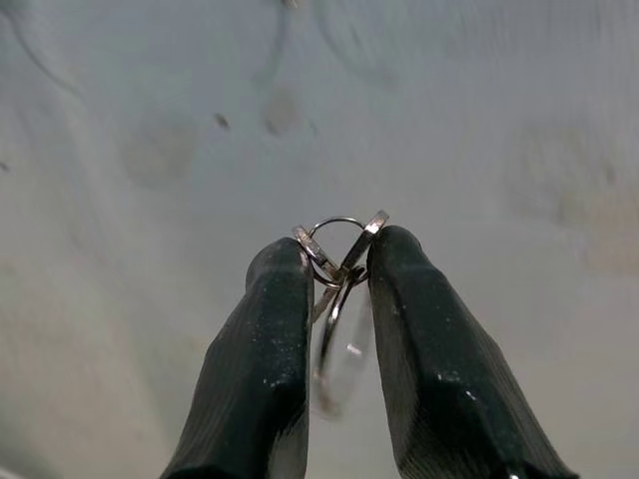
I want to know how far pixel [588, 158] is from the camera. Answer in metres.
Pixel [588, 158] sits about 0.188 m away.
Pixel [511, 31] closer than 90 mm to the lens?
no
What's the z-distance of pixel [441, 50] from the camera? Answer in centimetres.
19.2 cm or so.
